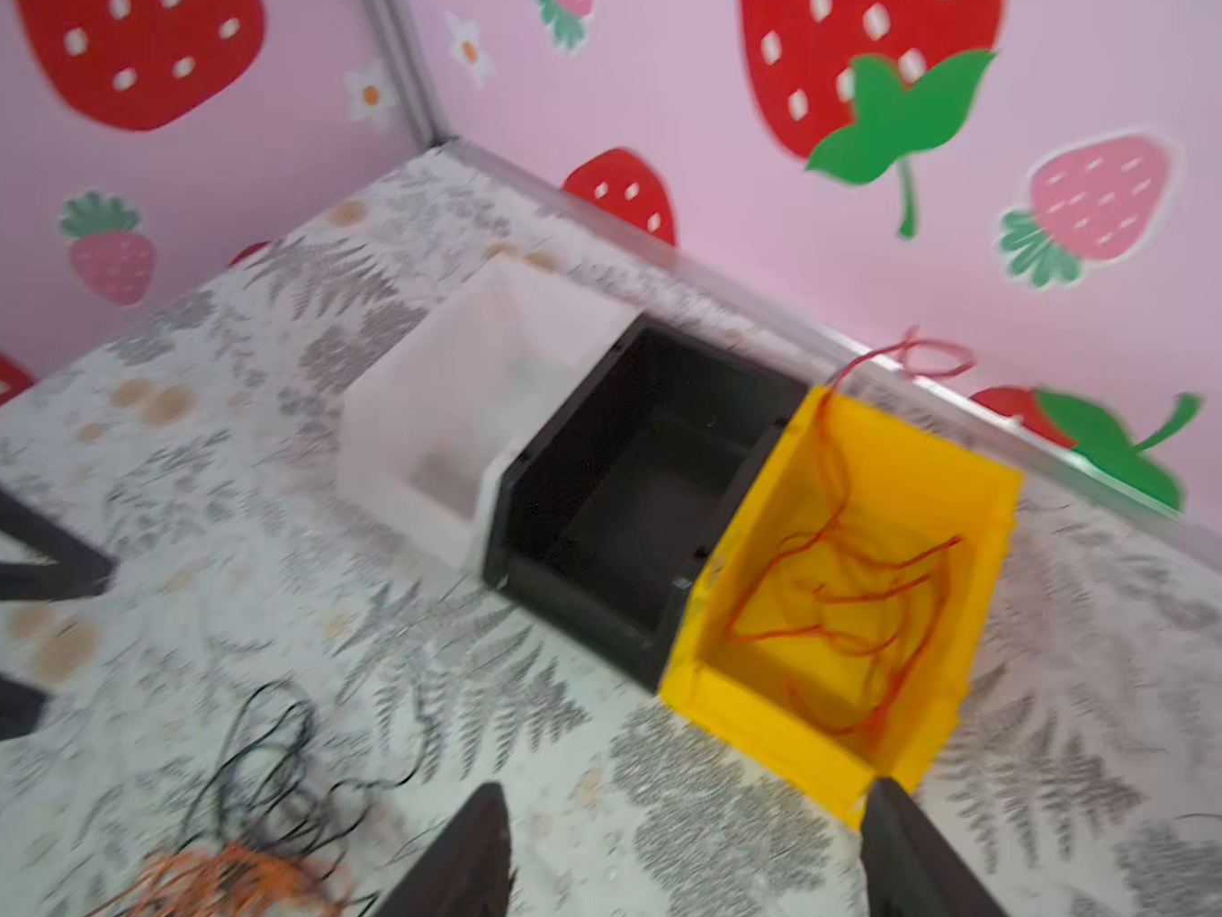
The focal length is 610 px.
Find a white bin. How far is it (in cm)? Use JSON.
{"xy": [430, 451], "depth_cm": 43.2}
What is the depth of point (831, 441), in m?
0.357
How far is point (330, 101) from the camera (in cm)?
61.7
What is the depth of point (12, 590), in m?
0.207
